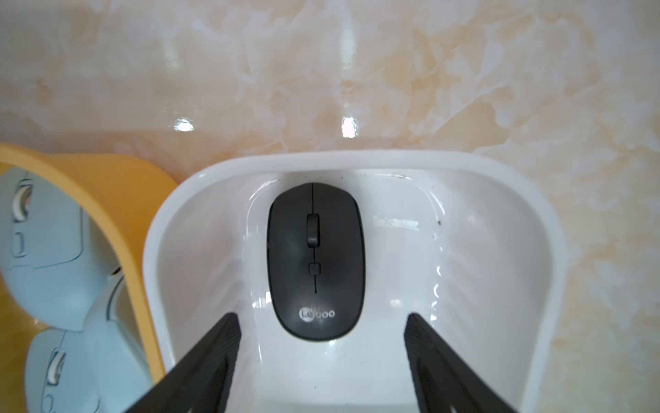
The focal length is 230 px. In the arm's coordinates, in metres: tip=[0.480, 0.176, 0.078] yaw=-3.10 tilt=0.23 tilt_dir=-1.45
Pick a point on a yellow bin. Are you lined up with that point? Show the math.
Yellow bin: at (107, 185)
Going straight down, the gripper lands at: (325, 282)
Gap right in the picture ≈ -0.091 m
Gap up in the picture ≈ 0.053 m
Picture right, in the arm's axes = (cos(yaw), sin(yaw)) = (cos(-3.10), sin(-3.10)) = (-0.999, -0.042)
Picture up, in the arm's axes = (-sin(yaw), cos(yaw)) = (0.042, -0.999)
Move = gap right * picture right + gap up * picture up = -0.091 * (-0.999, -0.042) + 0.053 * (0.042, -0.999) = (0.093, -0.049) m
Target = tip + move = (0.480, 0.176) + (0.093, -0.049) = (0.573, 0.127) m
Distance to move = sqrt(0.093^2 + (-0.049)^2) = 0.105 m
Lined up (within 0.02 m)? 0.105 >= 0.02, so no
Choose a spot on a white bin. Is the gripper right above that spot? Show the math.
White bin: at (356, 159)
Going straight down, the gripper lands at: (325, 282)
Gap right in the picture ≈ 0.010 m
Gap up in the picture ≈ 0.066 m
Picture right, in the arm's axes = (cos(yaw), sin(yaw)) = (cos(-3.10), sin(-3.10)) = (-0.999, -0.042)
Picture up, in the arm's axes = (-sin(yaw), cos(yaw)) = (0.042, -0.999)
Move = gap right * picture right + gap up * picture up = 0.010 * (-0.999, -0.042) + 0.066 * (0.042, -0.999) = (-0.007, -0.066) m
Target = tip + move = (0.480, 0.176) + (-0.007, -0.066) = (0.473, 0.110) m
Distance to move = sqrt((-0.007)^2 + (-0.066)^2) = 0.066 m
Lined up (within 0.02 m)? 0.066 >= 0.02, so no
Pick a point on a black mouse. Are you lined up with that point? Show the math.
Black mouse: at (315, 260)
Going straight down, the gripper lands at: (325, 282)
Gap right in the picture ≈ -0.006 m
Gap up in the picture ≈ 0.010 m
Picture right, in the arm's axes = (cos(yaw), sin(yaw)) = (cos(-3.10), sin(-3.10)) = (-0.999, -0.042)
Picture up, in the arm's axes = (-sin(yaw), cos(yaw)) = (0.042, -0.999)
Move = gap right * picture right + gap up * picture up = -0.006 * (-0.999, -0.042) + 0.010 * (0.042, -0.999) = (0.006, -0.010) m
Target = tip + move = (0.480, 0.176) + (0.006, -0.010) = (0.486, 0.166) m
Distance to move = sqrt(0.006^2 + (-0.010)^2) = 0.012 m
Lined up (within 0.02 m)? 0.012 < 0.02, so yes
